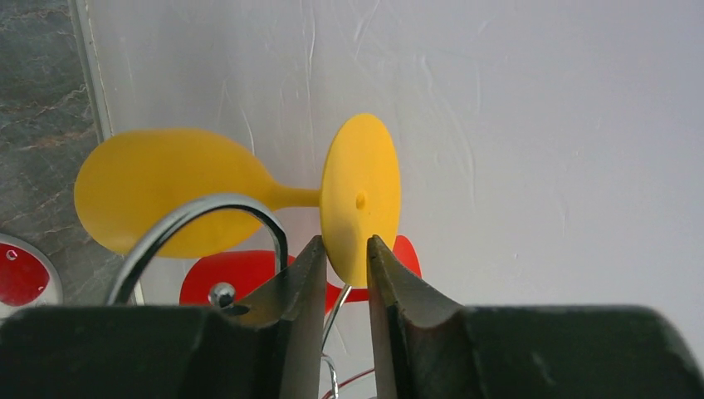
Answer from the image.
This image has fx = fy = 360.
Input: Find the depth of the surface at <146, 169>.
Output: Maybe 18.5 cm.
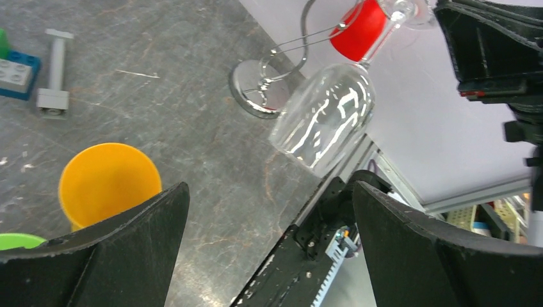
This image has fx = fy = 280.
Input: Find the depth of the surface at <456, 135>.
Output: Maybe 65.3 cm.
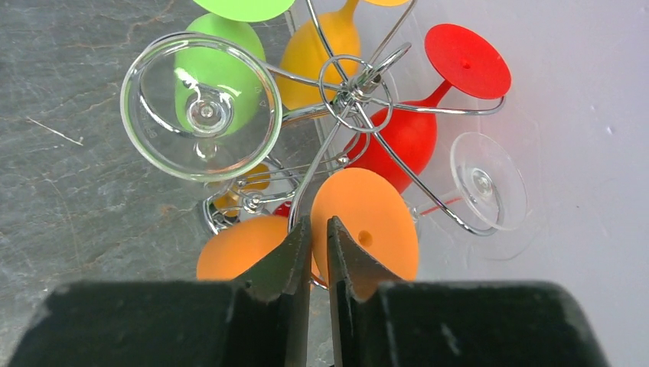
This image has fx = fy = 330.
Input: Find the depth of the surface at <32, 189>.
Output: Maybe 39.3 cm.
